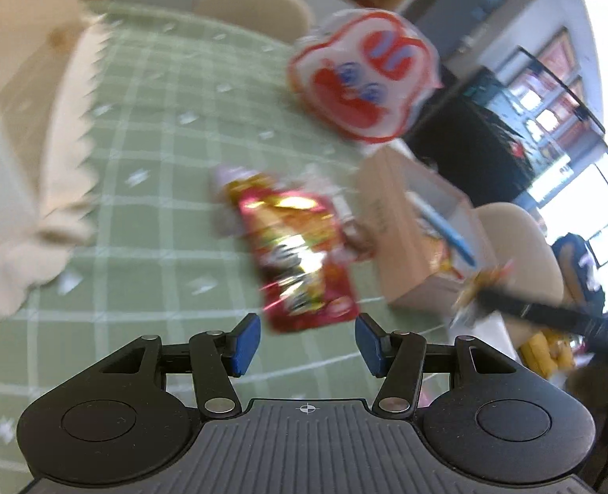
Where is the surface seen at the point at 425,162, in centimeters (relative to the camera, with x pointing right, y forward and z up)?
(99.6, 221.5, 70.0)

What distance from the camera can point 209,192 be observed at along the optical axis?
25.0cm

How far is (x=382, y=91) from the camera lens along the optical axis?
0.385 meters

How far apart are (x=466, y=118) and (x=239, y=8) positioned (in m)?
1.859

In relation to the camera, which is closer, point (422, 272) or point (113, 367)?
point (113, 367)

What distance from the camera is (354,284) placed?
28.2cm

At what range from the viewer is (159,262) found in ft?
0.629

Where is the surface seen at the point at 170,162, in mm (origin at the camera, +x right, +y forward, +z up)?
(-122, 242, 77)

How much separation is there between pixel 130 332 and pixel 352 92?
1.334ft

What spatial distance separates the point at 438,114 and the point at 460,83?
13.33 inches

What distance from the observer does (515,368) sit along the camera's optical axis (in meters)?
0.064

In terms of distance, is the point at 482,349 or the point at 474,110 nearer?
the point at 482,349

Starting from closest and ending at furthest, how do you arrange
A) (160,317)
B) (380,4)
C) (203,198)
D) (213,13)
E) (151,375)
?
1. (151,375)
2. (160,317)
3. (203,198)
4. (213,13)
5. (380,4)

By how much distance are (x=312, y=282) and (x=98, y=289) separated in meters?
0.160

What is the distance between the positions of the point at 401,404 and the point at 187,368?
2.58 inches

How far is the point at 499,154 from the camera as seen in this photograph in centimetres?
164.0

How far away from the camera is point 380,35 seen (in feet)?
1.091

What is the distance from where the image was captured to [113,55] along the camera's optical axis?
28.0cm

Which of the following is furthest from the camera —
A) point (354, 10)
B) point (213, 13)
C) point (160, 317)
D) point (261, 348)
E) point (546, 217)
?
point (546, 217)

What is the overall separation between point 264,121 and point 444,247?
0.278 meters

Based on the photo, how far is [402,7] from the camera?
1009 mm

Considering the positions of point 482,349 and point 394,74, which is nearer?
point 482,349

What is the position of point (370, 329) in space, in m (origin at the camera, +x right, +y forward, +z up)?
(0.026, 0.112, -0.033)
